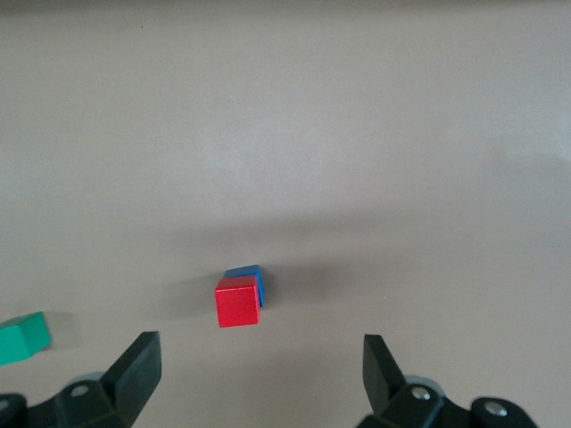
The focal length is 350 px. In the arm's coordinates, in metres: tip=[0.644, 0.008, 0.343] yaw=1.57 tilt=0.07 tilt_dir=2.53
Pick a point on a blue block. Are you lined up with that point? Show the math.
Blue block: at (248, 271)
Going straight down, the gripper lands at: (269, 242)
Gap right in the image ≈ -0.029 m
Gap up in the image ≈ -0.038 m
Image right, in the arm's axes = (cos(yaw), sin(yaw)) = (cos(1.57), sin(1.57)) = (0.001, 1.000)
Image up, in the arm's axes = (-sin(yaw), cos(yaw)) = (-1.000, 0.001)
Move = gap right × image right + gap up × image up = -0.029 × (0.001, 1.000) + (-0.038) × (-1.000, 0.001) = (0.038, -0.029) m
Target = tip + move = (0.644, 0.008) + (0.038, -0.029) = (0.682, -0.021) m
Length of the move = √(0.038² + (-0.029)²) = 0.048 m
Lined up (within 0.02 m)? 0.048 ≥ 0.02, so no
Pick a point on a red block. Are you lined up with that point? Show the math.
Red block: at (235, 293)
Going straight down, the gripper lands at: (269, 242)
Gap right in the image ≈ -0.041 m
Gap up in the image ≈ -0.049 m
Image right, in the arm's axes = (cos(yaw), sin(yaw)) = (cos(1.57), sin(1.57)) = (0.001, 1.000)
Image up, in the arm's axes = (-sin(yaw), cos(yaw)) = (-1.000, 0.001)
Move = gap right × image right + gap up × image up = -0.041 × (0.001, 1.000) + (-0.049) × (-1.000, 0.001) = (0.049, -0.041) m
Target = tip + move = (0.644, 0.008) + (0.049, -0.041) = (0.693, -0.033) m
Length of the move = √(0.049² + (-0.041)²) = 0.064 m
Lined up (within 0.02 m)? 0.064 ≥ 0.02, so no
